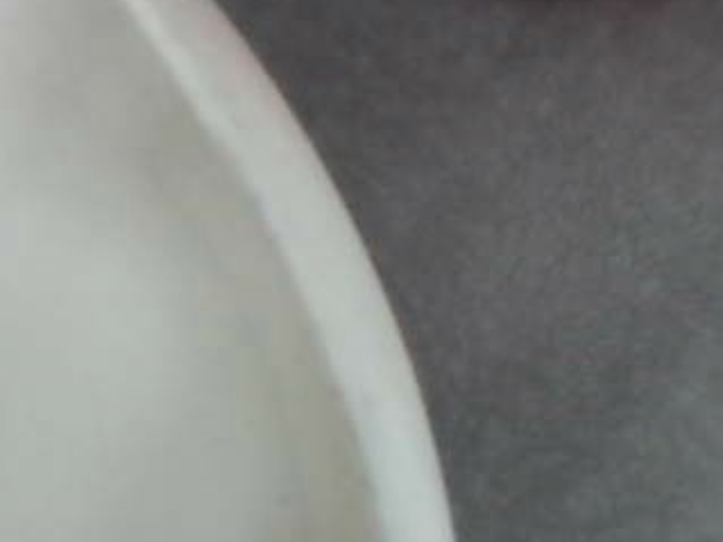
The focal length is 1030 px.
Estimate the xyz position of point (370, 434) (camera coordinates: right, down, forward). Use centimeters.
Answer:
(0.1, 1.4, 8.9)

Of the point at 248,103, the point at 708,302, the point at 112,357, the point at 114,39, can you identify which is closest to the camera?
the point at 248,103

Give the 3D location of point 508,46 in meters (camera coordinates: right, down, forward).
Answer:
(0.038, -0.058, 0.267)

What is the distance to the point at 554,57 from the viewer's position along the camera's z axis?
26.5 centimetres

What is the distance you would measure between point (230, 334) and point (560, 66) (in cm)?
15.5

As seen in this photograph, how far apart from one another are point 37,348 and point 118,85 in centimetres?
5.2

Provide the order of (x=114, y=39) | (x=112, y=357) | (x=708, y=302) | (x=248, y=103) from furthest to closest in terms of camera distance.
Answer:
(x=708, y=302)
(x=112, y=357)
(x=114, y=39)
(x=248, y=103)

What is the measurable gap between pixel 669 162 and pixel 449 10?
0.07 metres

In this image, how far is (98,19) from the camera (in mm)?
132

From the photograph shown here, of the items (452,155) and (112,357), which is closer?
(112,357)

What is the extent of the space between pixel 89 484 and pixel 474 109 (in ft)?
0.47

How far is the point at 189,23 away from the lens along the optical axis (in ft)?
0.30

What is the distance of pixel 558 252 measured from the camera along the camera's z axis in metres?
0.26

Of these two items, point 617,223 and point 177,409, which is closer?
point 177,409

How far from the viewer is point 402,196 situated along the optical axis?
10.61 inches

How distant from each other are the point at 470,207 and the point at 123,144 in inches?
5.50

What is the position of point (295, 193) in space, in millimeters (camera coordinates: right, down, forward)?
(-5, -6, 88)

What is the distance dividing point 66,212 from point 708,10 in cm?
17.7

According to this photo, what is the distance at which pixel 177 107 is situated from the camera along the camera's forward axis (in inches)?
5.05

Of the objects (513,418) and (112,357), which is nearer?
(112,357)

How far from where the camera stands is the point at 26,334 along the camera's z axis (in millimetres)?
168

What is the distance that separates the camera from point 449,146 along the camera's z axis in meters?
0.27

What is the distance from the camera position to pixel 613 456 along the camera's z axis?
256 mm
